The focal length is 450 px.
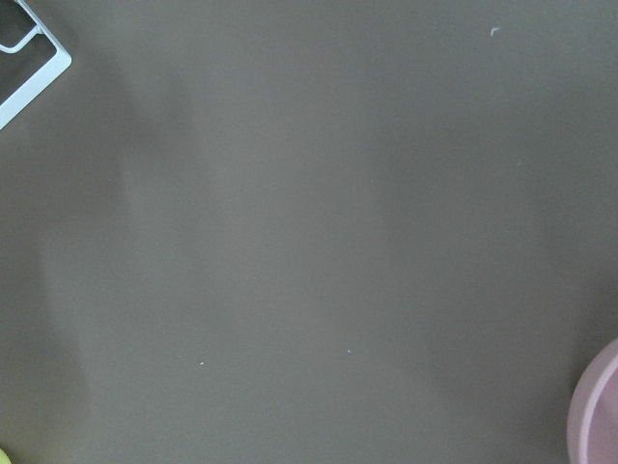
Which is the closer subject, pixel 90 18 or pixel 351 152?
pixel 351 152

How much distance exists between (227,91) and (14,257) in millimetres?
177

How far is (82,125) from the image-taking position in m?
0.298

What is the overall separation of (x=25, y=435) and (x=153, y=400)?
0.087 meters

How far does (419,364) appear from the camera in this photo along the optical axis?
260mm

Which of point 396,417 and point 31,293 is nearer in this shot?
point 396,417

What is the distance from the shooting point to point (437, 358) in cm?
25.9

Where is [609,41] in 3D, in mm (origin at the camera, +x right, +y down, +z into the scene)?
(179, -115, 266)

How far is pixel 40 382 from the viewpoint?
0.284 meters

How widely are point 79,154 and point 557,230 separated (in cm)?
30.1

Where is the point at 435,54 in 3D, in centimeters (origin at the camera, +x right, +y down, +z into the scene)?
(7.7, -11.1, 27.6)

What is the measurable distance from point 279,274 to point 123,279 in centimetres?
10.0

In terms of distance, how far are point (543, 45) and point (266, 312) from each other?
232 millimetres

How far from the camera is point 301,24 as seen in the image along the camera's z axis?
11.33 inches

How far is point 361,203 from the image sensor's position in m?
0.272

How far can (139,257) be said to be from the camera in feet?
0.933

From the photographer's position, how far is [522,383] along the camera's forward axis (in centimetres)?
25.3

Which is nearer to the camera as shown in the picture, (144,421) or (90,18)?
(144,421)

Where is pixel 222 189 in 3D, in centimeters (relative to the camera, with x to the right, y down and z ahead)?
(-5.5, -2.8, 28.3)

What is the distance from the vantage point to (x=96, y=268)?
28.7 centimetres

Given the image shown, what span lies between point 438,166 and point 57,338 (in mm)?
261
